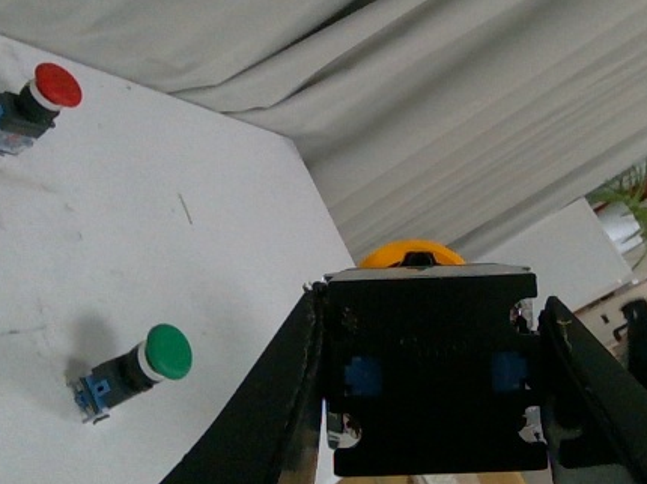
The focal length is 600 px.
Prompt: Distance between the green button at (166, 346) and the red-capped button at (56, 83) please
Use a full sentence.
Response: The green button at (166, 346) and the red-capped button at (56, 83) are 20.5 centimeters apart.

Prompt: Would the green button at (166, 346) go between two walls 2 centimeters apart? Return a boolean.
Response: false

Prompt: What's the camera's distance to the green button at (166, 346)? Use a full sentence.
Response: The green button at (166, 346) is at a depth of 38.6 centimeters.

